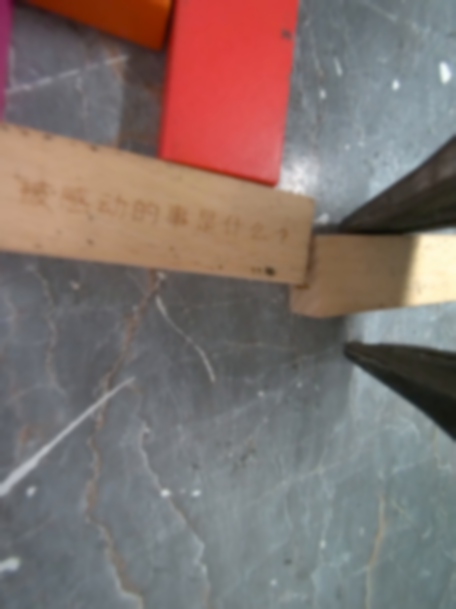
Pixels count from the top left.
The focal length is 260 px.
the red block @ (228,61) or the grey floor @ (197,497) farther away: the grey floor
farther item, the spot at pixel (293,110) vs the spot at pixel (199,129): the spot at pixel (293,110)
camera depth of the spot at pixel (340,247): 7.6 centimetres
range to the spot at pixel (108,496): 7.7 centimetres
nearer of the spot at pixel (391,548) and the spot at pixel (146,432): the spot at pixel (146,432)
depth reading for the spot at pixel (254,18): 5.9 centimetres
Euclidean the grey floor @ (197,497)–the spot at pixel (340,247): 9.0 centimetres
